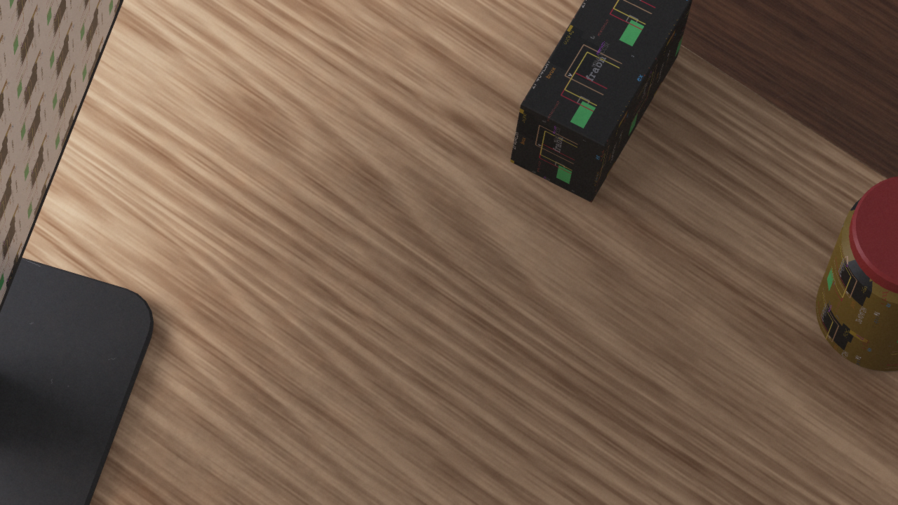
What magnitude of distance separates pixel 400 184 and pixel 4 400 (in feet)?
1.007

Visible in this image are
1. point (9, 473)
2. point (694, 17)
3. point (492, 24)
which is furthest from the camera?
point (694, 17)

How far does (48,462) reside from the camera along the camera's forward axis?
86.11 inches

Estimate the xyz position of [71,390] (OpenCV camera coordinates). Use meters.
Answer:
(-0.243, 0.089, 2.211)

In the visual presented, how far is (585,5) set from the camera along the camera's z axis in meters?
2.283

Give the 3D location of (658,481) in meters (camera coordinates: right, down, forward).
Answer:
(0.136, 0.148, 2.222)

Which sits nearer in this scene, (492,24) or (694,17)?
(492,24)

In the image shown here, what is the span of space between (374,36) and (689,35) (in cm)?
89.1

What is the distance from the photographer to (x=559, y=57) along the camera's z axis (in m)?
2.263

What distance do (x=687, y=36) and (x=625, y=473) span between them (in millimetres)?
1041

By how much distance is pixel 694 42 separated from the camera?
3197 millimetres

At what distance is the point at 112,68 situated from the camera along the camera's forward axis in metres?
2.329

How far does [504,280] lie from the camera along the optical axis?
2.279m

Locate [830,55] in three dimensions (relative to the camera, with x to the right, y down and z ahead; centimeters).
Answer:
(35.6, -18.4, 320.1)

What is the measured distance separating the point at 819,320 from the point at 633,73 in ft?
0.673

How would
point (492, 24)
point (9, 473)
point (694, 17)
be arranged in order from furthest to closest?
point (694, 17), point (492, 24), point (9, 473)

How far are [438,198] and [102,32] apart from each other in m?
0.259

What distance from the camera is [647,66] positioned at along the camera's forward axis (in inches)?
89.18

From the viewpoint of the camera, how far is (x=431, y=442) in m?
2.223

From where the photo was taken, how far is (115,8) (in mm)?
2224

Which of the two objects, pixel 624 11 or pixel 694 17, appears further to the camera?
pixel 694 17

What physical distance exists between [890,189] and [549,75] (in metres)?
0.239
